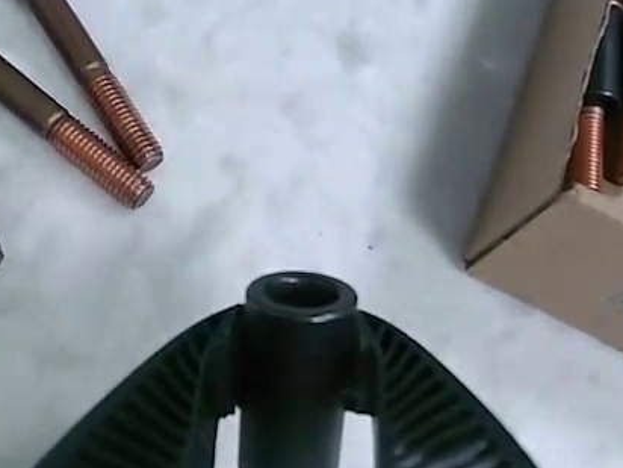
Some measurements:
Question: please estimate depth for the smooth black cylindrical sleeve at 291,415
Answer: approx. 11.7 centimeters

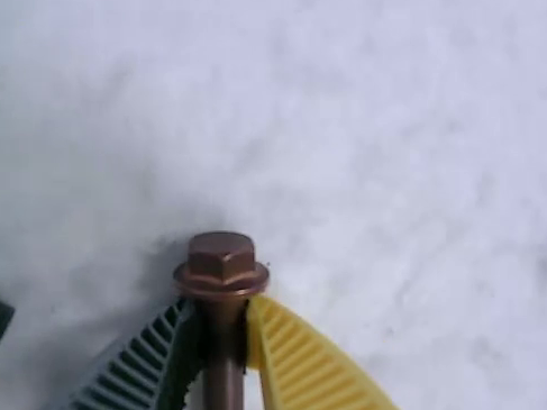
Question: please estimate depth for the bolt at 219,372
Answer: approx. 11.0 centimeters

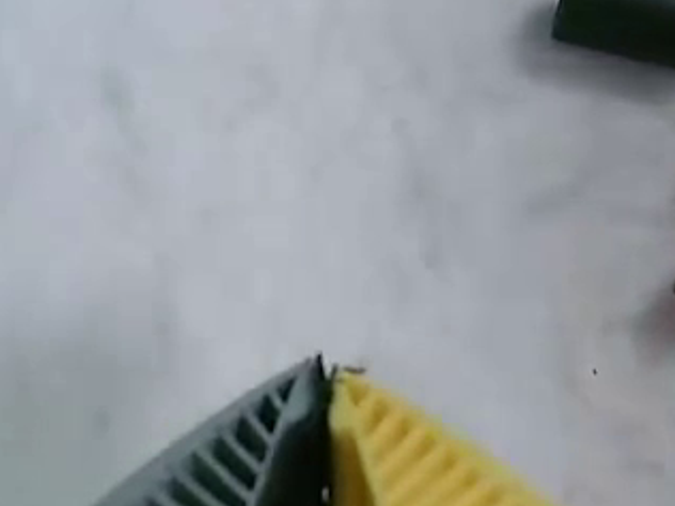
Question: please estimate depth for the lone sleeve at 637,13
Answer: approx. 18.6 centimeters

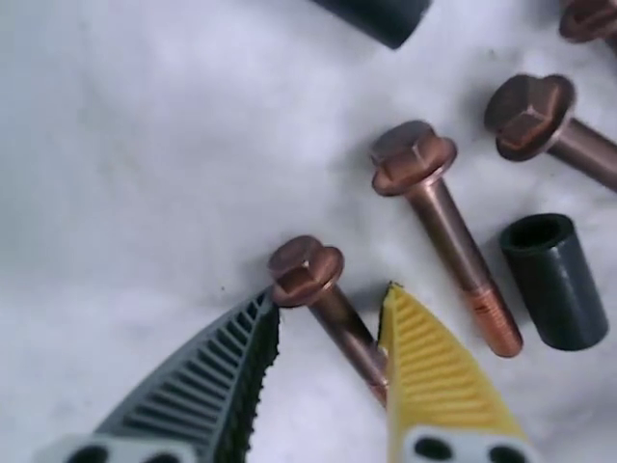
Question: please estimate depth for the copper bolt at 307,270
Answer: approx. 9.9 centimeters

